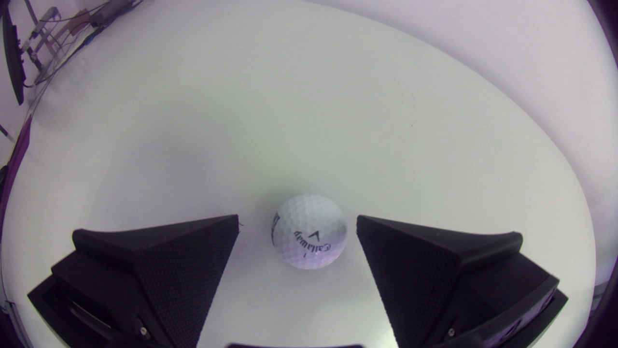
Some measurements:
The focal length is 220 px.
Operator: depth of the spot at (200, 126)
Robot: Estimated at 181 mm.
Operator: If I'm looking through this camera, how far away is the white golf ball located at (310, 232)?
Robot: Somewhere near 98 mm.
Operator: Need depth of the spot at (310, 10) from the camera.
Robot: Around 278 mm.
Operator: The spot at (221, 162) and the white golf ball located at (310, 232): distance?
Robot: roughly 100 mm
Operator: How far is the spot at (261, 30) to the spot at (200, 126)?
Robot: Around 164 mm.
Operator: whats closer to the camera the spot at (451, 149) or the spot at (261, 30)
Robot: It's the spot at (451, 149).
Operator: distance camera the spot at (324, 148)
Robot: About 170 mm from the camera.
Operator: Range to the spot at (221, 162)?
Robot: It's 166 mm away.
